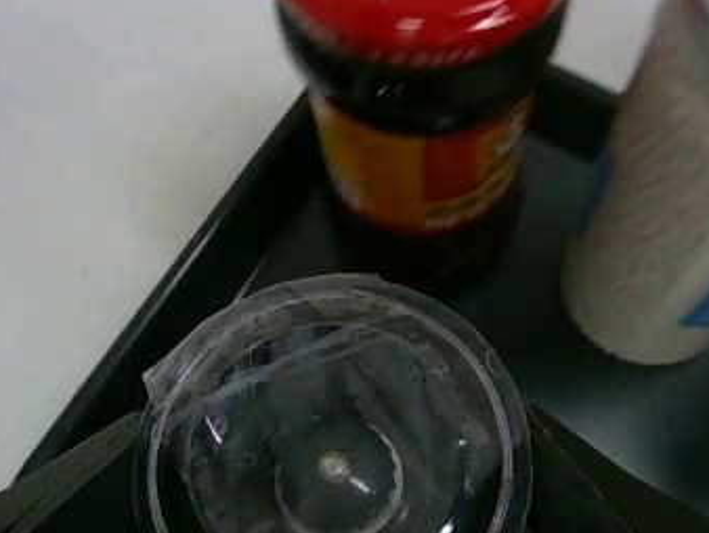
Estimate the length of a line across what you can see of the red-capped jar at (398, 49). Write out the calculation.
Physical size ≈ 5.6 cm
Opposite edges: (290, 49), (552, 49)
Size in the image = 552 − 290 = 262 px
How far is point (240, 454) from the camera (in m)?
0.128
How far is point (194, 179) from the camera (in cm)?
30.0
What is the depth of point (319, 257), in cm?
28.6
